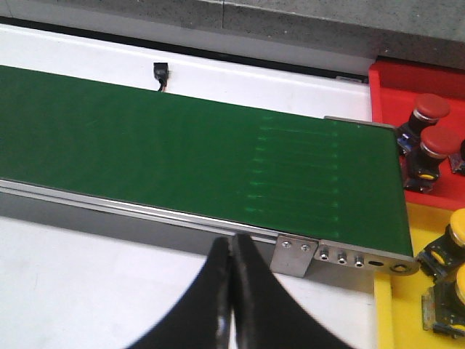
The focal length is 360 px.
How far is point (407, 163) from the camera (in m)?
0.403
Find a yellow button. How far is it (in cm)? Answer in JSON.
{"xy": [458, 218], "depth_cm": 30.6}
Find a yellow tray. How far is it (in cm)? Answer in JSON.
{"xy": [397, 294], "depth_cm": 33.6}
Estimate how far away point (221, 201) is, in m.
0.314
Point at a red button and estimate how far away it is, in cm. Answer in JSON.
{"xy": [431, 105], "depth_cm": 39.7}
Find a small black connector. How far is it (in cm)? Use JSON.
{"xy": [160, 68], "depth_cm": 52.0}
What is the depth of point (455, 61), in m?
0.474
